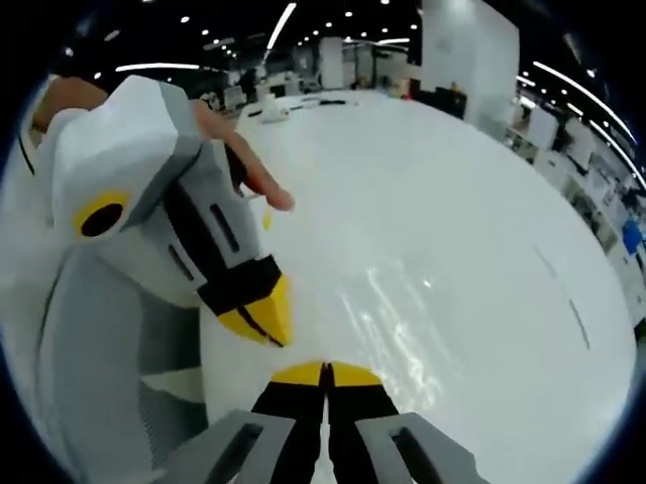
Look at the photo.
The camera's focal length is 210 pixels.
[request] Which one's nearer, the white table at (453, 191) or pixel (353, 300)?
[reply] pixel (353, 300)
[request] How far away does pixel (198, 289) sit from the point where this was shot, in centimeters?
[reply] about 12.3 centimeters
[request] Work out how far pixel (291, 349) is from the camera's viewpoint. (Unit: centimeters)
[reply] about 19.8 centimeters
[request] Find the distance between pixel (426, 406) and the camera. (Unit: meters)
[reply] about 0.151 meters
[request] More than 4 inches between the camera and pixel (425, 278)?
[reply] yes
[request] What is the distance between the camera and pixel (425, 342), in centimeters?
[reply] about 19.4 centimeters
